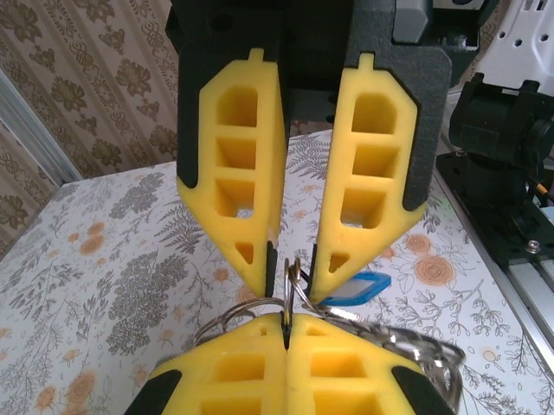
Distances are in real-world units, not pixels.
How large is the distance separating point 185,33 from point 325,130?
21.71 inches

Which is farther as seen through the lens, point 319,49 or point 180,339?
point 180,339

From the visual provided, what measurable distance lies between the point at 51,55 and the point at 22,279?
398mm

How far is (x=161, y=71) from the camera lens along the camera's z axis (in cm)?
62.1

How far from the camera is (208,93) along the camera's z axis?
0.088 m

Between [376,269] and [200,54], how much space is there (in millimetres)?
336

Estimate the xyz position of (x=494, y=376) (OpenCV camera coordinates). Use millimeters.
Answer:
(176, 138, 274)

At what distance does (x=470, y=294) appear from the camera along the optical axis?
33.0cm

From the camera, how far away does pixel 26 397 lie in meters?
0.358

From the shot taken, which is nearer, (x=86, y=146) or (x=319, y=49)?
(x=319, y=49)

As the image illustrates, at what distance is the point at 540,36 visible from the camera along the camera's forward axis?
0.286 meters

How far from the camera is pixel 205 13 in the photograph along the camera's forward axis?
0.094 metres

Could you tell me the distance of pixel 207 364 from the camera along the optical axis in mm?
67

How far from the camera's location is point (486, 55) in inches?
12.44

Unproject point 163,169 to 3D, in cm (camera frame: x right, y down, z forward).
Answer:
(-23.1, -7.7, 66.6)

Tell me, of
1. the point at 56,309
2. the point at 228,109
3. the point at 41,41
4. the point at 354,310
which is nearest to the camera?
the point at 228,109
